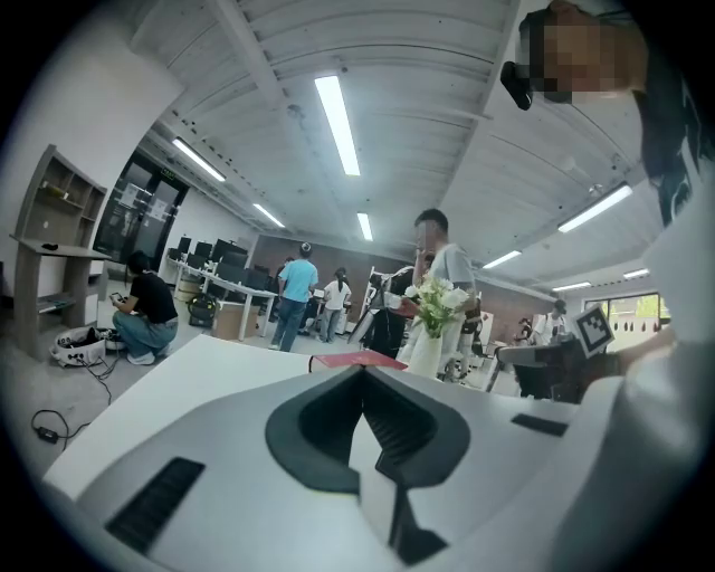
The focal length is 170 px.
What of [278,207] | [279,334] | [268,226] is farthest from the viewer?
[268,226]

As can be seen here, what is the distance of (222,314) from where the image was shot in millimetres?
1787

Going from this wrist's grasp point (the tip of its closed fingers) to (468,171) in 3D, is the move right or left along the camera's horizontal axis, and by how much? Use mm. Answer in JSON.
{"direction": "right", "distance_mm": 1410}

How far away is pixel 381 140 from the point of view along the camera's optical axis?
66.22 inches

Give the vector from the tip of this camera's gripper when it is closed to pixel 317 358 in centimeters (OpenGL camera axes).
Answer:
(-11.7, -13.7, -30.4)

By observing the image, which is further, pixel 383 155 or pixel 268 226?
pixel 268 226

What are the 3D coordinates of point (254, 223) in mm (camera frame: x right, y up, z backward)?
(-3250, 1889, -4550)

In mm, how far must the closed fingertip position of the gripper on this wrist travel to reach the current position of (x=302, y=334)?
3619

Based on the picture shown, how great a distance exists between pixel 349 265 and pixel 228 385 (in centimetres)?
447.0

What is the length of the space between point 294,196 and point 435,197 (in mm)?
2914

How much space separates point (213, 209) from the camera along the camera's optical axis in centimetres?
353.4

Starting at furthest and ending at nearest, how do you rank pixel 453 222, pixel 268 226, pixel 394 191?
pixel 268 226, pixel 453 222, pixel 394 191

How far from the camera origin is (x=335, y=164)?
2.277 meters

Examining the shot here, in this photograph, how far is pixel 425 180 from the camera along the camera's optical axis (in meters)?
2.180

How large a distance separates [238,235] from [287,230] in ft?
5.238

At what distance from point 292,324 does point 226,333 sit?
0.920m

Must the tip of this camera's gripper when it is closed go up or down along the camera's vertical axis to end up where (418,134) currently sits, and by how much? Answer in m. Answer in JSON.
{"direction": "up", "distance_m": 1.756}

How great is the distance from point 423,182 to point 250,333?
3.517 meters

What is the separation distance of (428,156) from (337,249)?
3401 mm

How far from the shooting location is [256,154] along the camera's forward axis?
216.8 centimetres

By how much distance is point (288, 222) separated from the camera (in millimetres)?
4633

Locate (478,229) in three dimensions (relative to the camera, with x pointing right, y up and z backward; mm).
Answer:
(2392, 1121, -2902)

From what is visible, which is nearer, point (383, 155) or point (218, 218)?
point (383, 155)

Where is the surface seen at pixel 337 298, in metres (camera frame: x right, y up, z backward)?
(-0.424, -0.268, -3.263)

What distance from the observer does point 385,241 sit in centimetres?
460.8

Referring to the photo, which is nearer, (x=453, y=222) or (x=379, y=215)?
(x=453, y=222)

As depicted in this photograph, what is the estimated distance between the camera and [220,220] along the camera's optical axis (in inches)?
151.72
